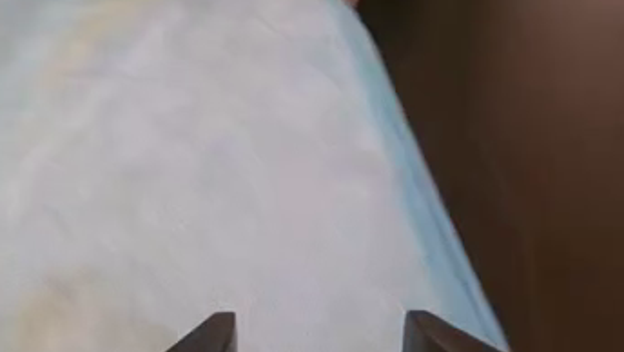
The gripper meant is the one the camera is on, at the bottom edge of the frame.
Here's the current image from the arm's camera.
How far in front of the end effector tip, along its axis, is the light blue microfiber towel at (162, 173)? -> 13.8 centimetres
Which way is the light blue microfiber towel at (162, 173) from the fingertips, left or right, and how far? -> 5.4 centimetres left
